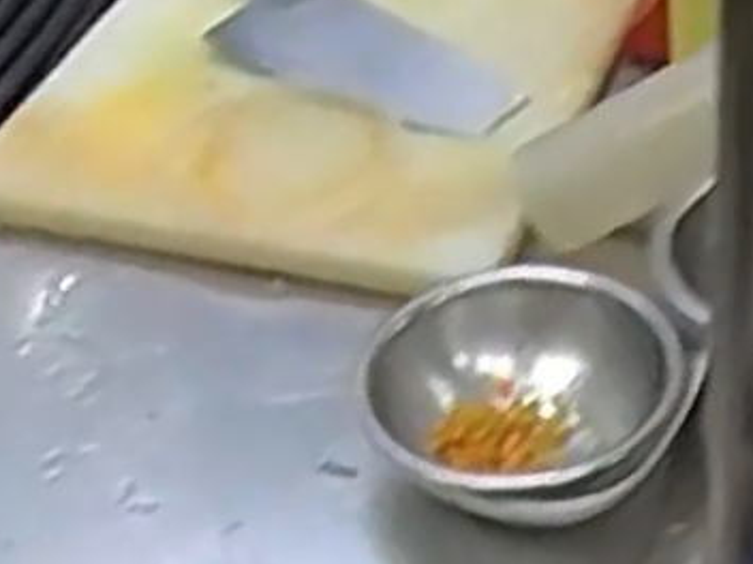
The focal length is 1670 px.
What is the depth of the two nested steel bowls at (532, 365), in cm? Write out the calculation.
Edges: (362, 379), (699, 379)
Real span: about 16.6 cm
Apparent span = 699 - 362 = 337 px
Depth = focal length * real span / apparent span = 1670 * 16.6 / 337 = 82.3 cm
